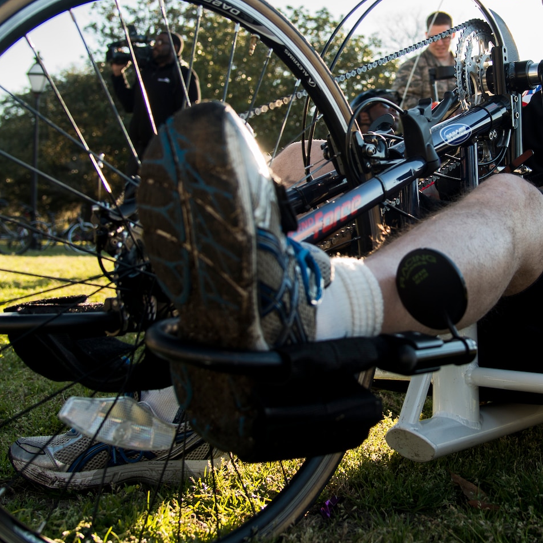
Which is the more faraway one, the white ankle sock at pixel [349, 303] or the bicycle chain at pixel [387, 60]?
the bicycle chain
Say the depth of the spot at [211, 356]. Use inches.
approximately 33.2 in
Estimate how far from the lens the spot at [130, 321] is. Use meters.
approximately 1.034 m
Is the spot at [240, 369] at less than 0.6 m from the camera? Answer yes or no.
no
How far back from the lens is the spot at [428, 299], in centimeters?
approximately 98.9 cm
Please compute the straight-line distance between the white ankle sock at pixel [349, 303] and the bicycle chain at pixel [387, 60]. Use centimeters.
approximately 49.9 cm
